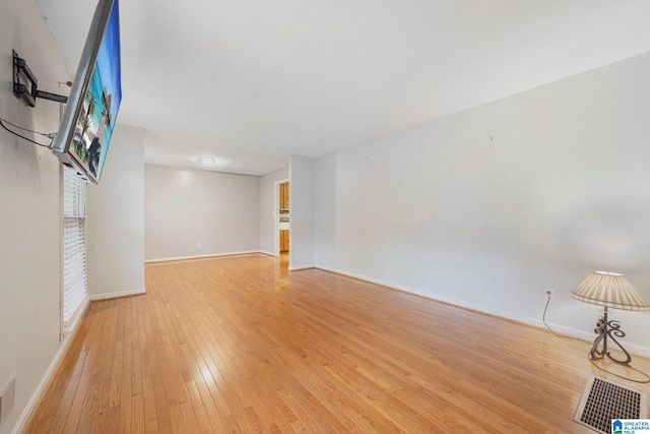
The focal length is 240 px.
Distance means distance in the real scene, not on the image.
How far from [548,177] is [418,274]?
1.98m

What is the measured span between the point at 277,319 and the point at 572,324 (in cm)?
304

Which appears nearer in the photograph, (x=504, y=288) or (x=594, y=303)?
(x=594, y=303)

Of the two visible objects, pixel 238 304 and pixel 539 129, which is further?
pixel 238 304

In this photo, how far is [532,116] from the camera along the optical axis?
2.69 metres

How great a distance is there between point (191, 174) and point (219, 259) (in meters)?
2.53

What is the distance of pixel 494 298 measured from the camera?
2.97 meters

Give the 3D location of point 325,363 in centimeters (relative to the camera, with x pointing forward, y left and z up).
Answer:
(199, 0, -119)

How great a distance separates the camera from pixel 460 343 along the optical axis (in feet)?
7.65

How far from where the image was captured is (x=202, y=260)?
6.60 meters

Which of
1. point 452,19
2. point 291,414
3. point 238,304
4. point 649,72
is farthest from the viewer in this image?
point 238,304

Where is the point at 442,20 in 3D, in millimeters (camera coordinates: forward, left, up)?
(1760, -847, 1415)

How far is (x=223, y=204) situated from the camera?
293 inches

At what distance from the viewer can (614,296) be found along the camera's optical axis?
1899 millimetres

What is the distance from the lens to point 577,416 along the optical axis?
1464 mm

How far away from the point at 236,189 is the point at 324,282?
4.69 meters

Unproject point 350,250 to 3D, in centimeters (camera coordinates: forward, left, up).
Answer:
(493, -52, -68)

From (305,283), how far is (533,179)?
357cm

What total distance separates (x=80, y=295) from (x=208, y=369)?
7.46 ft

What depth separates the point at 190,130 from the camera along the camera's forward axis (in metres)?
3.92

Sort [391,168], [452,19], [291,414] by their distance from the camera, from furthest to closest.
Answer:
1. [391,168]
2. [452,19]
3. [291,414]

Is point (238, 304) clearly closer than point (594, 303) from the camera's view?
No

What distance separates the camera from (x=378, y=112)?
330cm
